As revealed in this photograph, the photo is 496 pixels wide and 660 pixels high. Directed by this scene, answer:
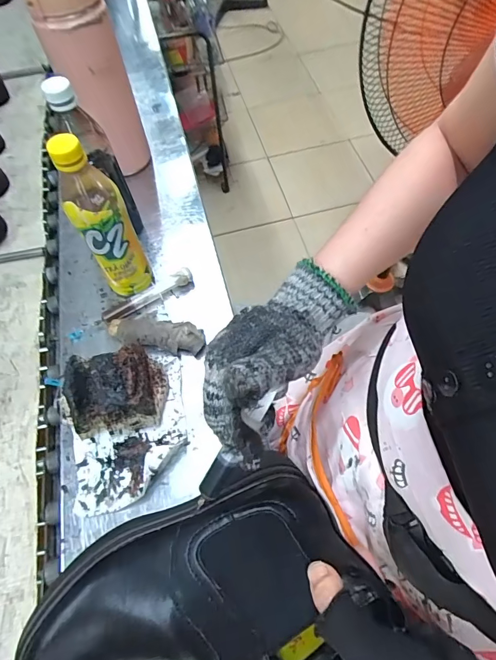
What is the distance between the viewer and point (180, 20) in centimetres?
111.9

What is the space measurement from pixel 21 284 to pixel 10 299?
2.8cm

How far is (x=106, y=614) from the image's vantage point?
0.305m

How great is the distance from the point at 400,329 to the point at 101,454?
1.110 ft

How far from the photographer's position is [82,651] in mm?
296

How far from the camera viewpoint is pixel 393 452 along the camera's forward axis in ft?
0.866

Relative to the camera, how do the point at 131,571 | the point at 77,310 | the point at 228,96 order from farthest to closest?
the point at 228,96 > the point at 77,310 > the point at 131,571

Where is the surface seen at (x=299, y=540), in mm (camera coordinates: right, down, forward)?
(38, 157, 285)

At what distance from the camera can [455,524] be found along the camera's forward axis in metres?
0.224

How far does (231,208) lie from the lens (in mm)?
1639

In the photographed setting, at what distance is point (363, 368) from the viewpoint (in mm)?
338

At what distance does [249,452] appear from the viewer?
0.900ft

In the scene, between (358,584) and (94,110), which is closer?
(358,584)

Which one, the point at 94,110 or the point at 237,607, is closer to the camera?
the point at 237,607

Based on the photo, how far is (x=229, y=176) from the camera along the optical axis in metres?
1.610

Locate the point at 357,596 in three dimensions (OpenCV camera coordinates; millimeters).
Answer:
(69, 169, 242)

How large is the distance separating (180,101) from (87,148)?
1.083 metres

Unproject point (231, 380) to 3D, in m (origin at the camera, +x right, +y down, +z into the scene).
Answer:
(-0.009, 0.029, 0.220)

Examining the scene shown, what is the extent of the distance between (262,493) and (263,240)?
4.297ft

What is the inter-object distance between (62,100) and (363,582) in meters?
0.517

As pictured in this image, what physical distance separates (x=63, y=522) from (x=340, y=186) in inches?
66.22

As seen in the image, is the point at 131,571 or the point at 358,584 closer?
the point at 358,584

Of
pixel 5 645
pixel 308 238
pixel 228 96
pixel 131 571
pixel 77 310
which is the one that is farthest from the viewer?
pixel 228 96
